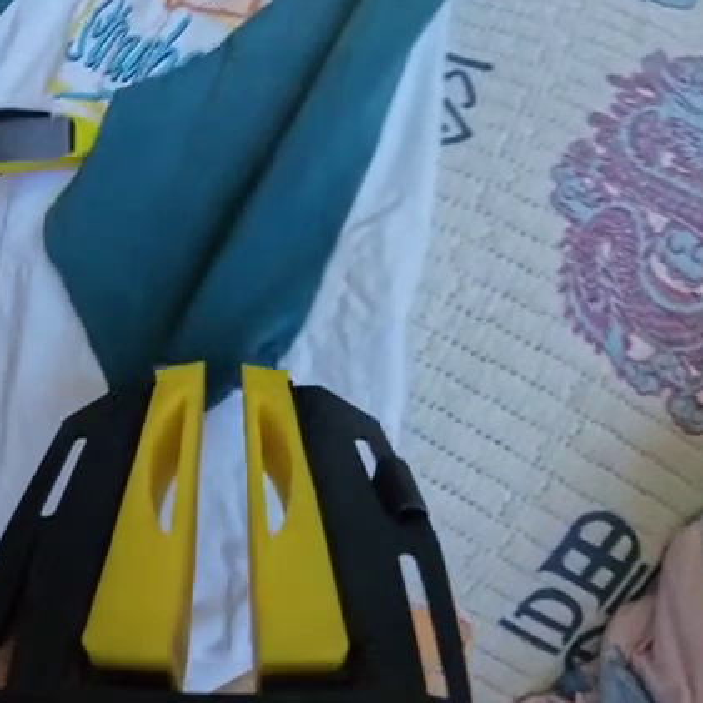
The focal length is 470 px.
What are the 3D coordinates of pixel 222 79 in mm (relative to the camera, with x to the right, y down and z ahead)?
(-53, -127, 192)

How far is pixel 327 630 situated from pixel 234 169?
182 millimetres

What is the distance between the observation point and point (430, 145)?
17.6 centimetres

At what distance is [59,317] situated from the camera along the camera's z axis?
0.213m

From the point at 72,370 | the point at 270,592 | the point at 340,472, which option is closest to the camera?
the point at 270,592

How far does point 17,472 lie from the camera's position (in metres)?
0.216

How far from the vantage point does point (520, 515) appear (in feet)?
0.529

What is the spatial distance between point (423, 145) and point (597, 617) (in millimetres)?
191

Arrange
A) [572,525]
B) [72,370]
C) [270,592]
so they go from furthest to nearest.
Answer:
[72,370], [572,525], [270,592]

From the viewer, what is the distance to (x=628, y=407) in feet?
0.513

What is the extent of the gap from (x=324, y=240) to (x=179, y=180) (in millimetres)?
77

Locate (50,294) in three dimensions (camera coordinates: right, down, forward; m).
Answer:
(-0.160, -0.034, 0.216)

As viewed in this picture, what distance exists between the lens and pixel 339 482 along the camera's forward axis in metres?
0.086

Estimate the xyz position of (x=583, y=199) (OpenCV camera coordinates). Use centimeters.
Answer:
(8.8, -5.5, 16.2)

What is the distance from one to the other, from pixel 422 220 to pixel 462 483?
0.096 metres

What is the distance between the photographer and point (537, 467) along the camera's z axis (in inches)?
6.36

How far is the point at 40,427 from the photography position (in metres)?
0.213

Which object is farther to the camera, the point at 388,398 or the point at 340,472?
the point at 388,398

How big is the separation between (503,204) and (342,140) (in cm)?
6.4

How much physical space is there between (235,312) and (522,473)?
122 mm

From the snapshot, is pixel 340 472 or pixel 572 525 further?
pixel 572 525

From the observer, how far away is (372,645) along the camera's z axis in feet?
0.195

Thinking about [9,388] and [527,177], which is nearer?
[527,177]
